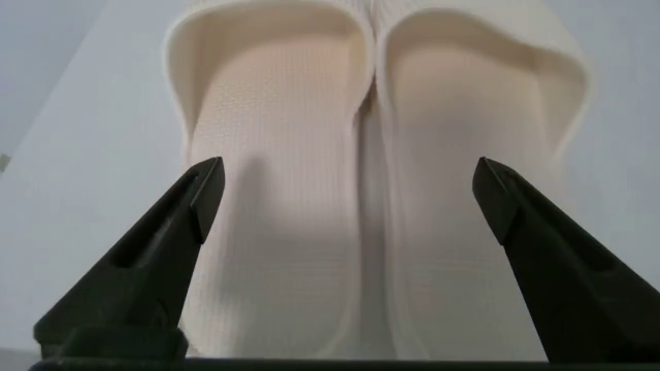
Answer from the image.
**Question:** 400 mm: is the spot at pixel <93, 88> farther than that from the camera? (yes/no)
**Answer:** No

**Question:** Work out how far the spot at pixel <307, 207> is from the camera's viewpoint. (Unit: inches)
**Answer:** 6.0 in

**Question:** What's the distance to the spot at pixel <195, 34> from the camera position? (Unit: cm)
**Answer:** 15.4 cm

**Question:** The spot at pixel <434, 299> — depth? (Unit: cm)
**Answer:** 13.4 cm

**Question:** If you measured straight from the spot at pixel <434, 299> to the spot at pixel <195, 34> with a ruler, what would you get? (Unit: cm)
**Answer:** 15.5 cm

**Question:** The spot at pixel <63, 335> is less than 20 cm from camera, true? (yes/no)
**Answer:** Yes

